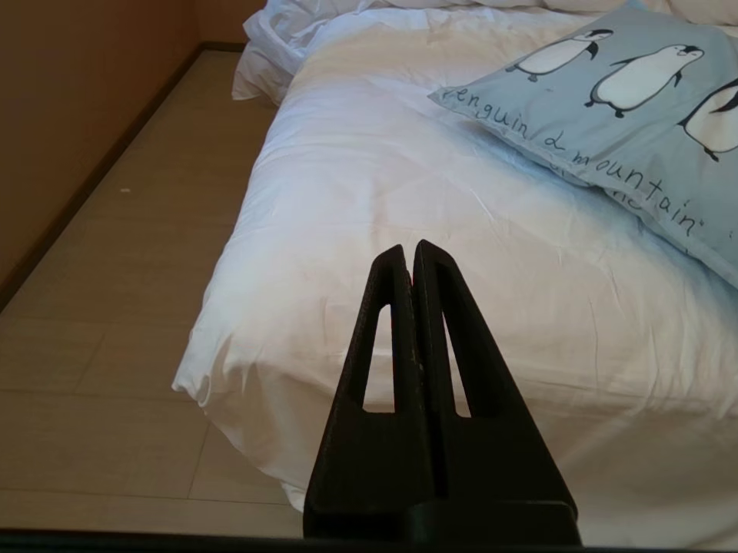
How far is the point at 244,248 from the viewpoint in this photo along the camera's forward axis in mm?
541

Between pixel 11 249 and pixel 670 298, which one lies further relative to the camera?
pixel 11 249

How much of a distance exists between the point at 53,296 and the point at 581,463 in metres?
1.277

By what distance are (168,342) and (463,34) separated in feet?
3.109

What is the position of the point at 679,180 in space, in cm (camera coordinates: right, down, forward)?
(30.4, -9.4, 48.7)

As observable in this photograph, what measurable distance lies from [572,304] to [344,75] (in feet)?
1.892

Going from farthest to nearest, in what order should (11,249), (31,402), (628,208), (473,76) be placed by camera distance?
1. (11,249)
2. (31,402)
3. (473,76)
4. (628,208)

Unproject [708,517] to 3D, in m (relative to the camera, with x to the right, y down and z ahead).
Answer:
(0.371, 0.264, 0.537)

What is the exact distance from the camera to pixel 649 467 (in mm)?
502

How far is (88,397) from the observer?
1052mm

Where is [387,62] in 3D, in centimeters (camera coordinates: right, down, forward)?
(3.3, -38.6, 90.2)

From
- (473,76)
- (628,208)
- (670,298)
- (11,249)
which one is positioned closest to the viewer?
(670,298)

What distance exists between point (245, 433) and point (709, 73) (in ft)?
2.042

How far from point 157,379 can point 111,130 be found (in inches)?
41.53

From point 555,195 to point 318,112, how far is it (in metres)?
0.376

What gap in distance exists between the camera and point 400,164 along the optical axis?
64.9 cm

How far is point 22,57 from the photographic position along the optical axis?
1.267 metres

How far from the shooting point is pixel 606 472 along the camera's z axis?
51.3cm

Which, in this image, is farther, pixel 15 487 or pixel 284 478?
pixel 15 487

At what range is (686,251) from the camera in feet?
1.633

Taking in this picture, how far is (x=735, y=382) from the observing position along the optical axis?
0.452 m

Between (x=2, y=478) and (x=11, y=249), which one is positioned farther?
(x=11, y=249)

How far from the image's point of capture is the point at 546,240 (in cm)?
55.0
